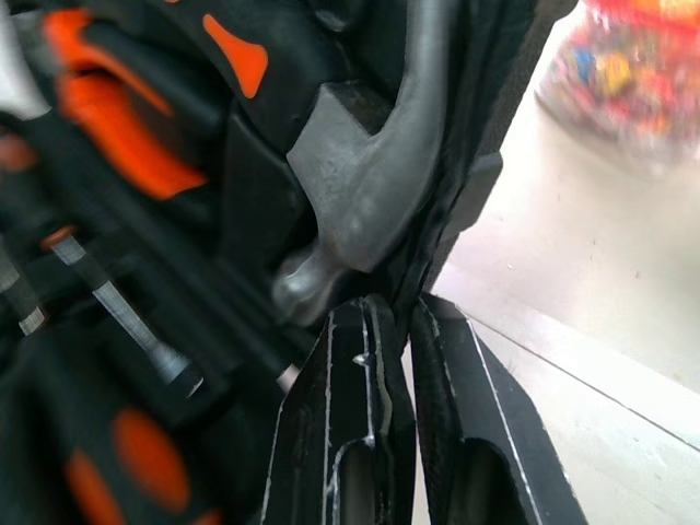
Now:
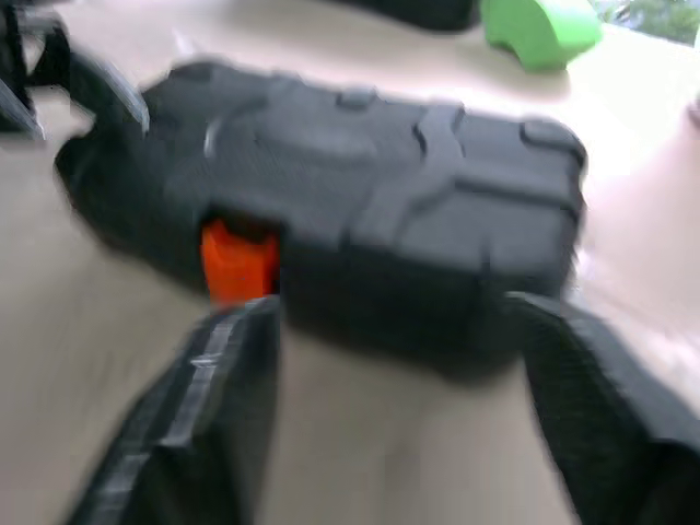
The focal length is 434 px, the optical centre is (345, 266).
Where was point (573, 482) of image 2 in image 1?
on the gripper
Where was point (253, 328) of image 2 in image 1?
on the gripper
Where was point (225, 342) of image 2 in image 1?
on the gripper
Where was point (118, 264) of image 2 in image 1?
out of view
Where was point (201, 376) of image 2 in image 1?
on the gripper
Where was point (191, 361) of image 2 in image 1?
on the gripper
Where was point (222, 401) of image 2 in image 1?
on the gripper
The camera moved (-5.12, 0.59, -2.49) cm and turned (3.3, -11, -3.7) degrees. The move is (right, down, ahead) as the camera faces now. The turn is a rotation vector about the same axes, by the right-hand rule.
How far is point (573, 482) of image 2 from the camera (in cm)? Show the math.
Same point in image 1: it moves with the camera, so can't triangulate
Depth by eye ≈ 7.2 cm
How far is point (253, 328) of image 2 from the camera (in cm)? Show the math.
Same point in image 1: it moves with the camera, so can't triangulate
Depth by eye ≈ 7.7 cm
